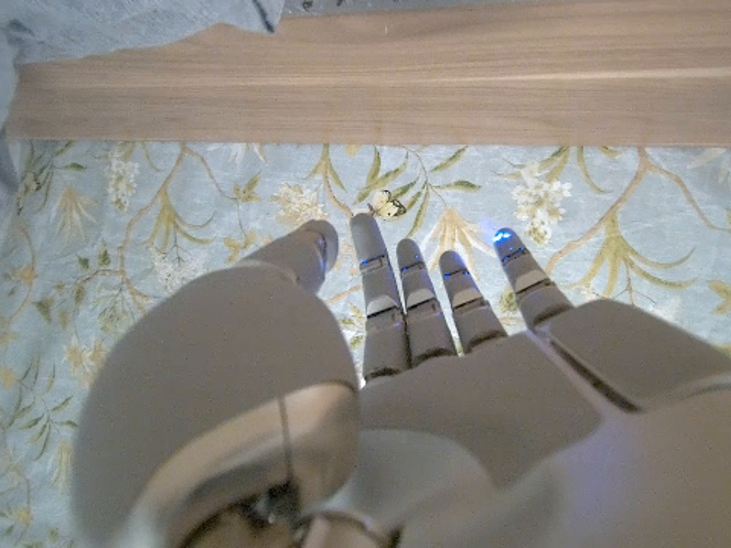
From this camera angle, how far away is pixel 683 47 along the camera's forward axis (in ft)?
0.730

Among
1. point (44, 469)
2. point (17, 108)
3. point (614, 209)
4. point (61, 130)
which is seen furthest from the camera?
point (44, 469)

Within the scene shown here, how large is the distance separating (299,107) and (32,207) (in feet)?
1.992

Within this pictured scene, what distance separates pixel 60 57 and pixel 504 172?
46.6 cm

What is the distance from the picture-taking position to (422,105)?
1.182 feet

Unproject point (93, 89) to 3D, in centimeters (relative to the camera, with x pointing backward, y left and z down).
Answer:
(-41.6, 29.9, -18.9)

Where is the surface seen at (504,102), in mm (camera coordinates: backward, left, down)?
(-332, -141, -158)

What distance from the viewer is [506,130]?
39.3 cm

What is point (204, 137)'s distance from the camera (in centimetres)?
55.1

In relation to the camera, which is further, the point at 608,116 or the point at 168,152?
the point at 168,152

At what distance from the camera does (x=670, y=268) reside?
1.274ft

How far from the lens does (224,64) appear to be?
329 mm

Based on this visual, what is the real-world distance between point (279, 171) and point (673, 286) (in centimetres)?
56.2

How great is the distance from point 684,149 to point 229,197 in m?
0.636

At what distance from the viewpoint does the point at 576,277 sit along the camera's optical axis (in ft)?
1.377

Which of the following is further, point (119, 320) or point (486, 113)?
point (119, 320)

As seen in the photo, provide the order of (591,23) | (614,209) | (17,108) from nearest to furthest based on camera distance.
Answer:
(591,23)
(614,209)
(17,108)

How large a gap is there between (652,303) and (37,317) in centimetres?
101.3

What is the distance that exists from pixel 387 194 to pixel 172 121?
30.1 centimetres

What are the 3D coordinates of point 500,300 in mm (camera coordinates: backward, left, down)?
(-448, -187, 34)

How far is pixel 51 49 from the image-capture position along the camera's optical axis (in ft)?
1.011

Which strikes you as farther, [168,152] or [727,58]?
[168,152]

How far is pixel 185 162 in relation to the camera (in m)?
0.591
